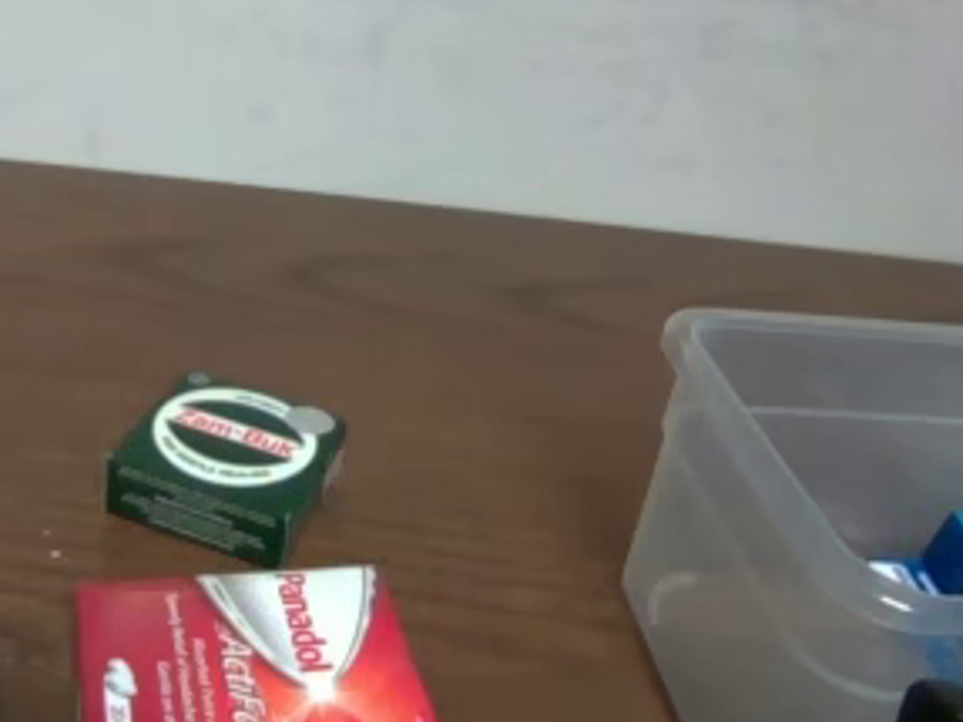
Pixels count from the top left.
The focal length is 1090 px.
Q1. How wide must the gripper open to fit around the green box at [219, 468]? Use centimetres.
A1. 6.9

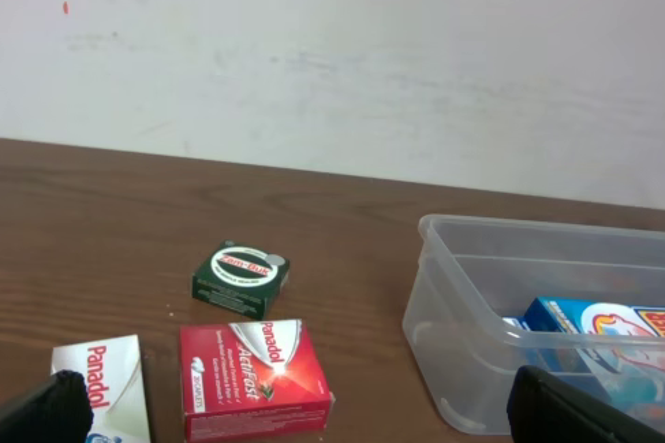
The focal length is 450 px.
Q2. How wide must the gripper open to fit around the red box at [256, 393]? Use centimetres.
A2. 8.5

